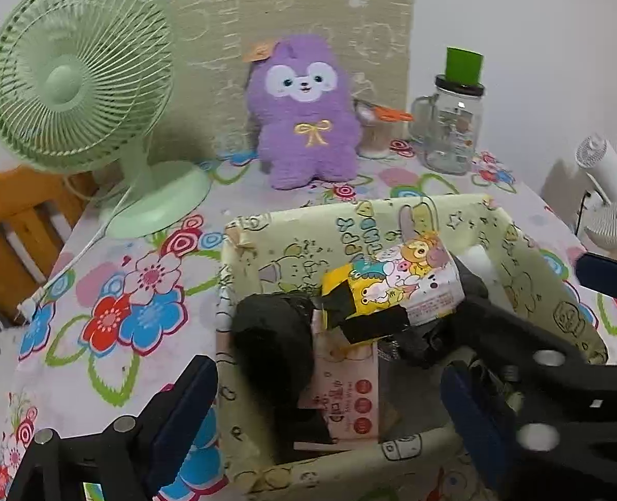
Looking at pixel (138, 369) and pixel (85, 441), the camera sits closer to pixel (85, 441).
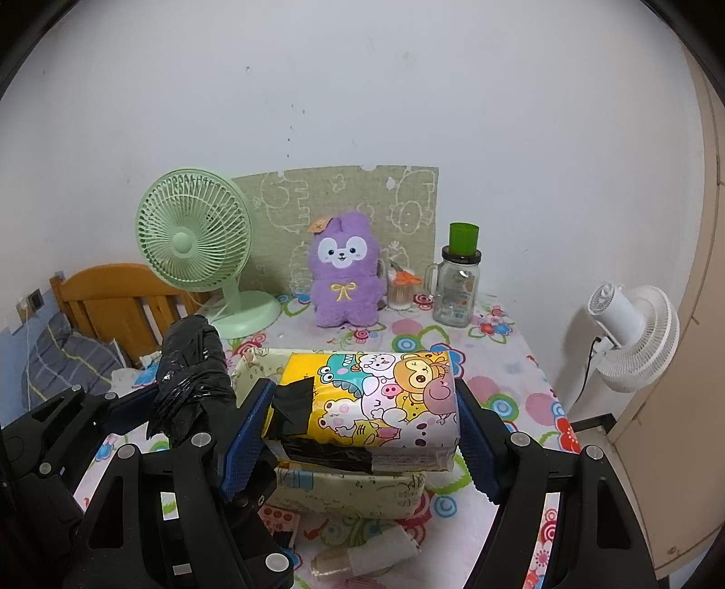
Looking at pixel (427, 497) and pixel (154, 223), the camera sits closer to pixel (427, 497).
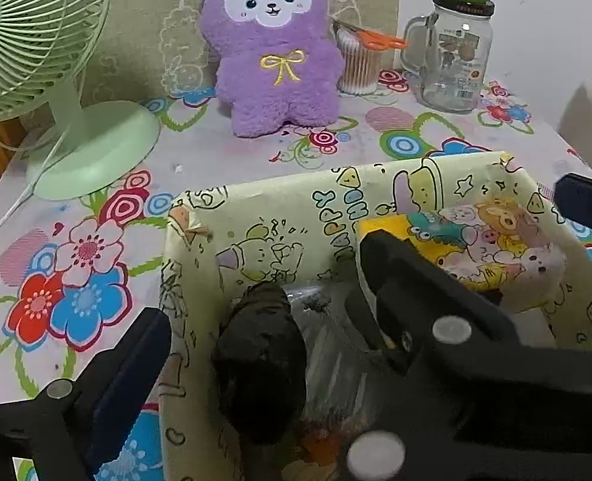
Looking at pixel (340, 103) and pixel (466, 80), the camera sits closer to pixel (466, 80).
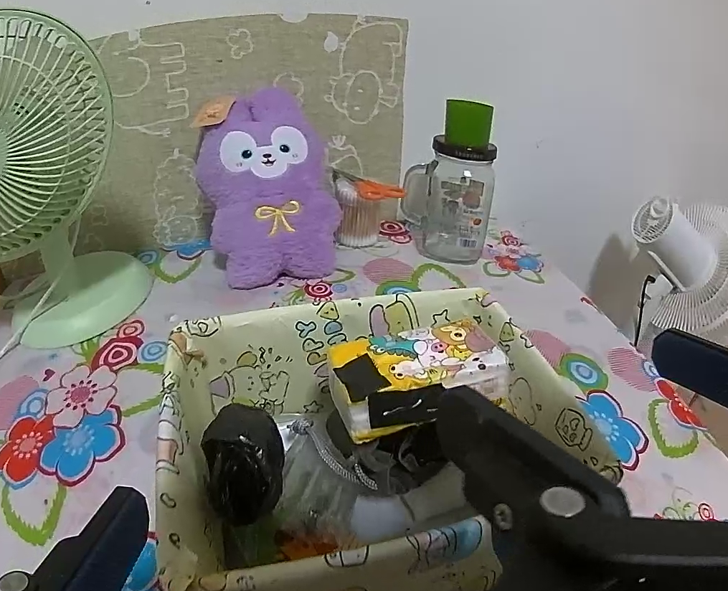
Looking at pixel (281, 284) and pixel (255, 415), the camera sits closer to pixel (255, 415).
